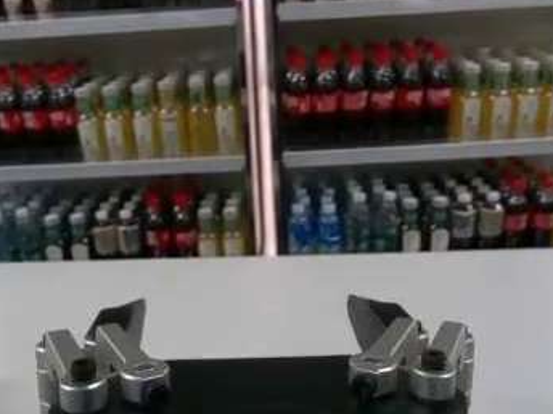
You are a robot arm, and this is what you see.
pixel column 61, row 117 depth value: 1.36 m
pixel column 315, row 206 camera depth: 1.50 m
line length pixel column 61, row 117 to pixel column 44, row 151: 0.11 m
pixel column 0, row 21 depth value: 1.30 m
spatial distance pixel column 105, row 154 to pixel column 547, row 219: 1.16 m
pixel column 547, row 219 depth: 1.36 m
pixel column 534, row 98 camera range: 1.30 m
